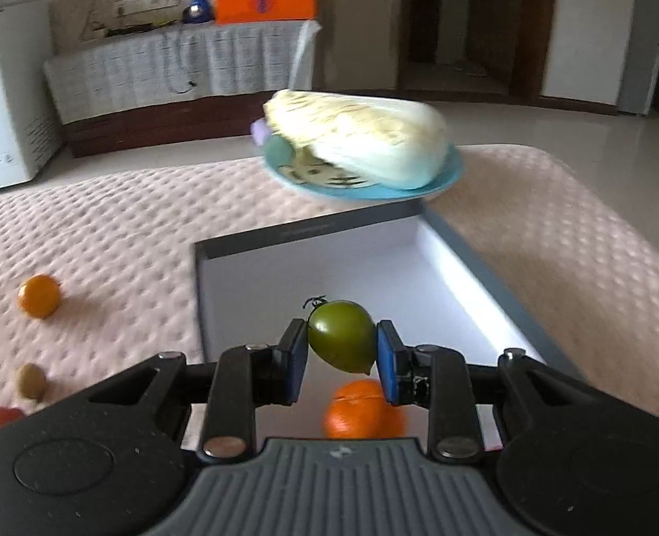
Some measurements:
Looking at this photo, what's the depth of the brownish fruit seen at column 30, row 379?
Options: 31.4 centimeters | 19.2 centimeters
-> 19.2 centimeters
Tell me the distance between the orange seen at column 357, row 408 and the shallow grey box seen at column 291, row 236.
Options: 6.5 centimeters | 4.4 centimeters | 14.0 centimeters | 9.5 centimeters
-> 14.0 centimeters
ok so the green tomato seen at column 341, row 342 and the orange seen at column 357, row 408, which one is further away from the camera in this shot
Options: the orange | the green tomato
-> the orange
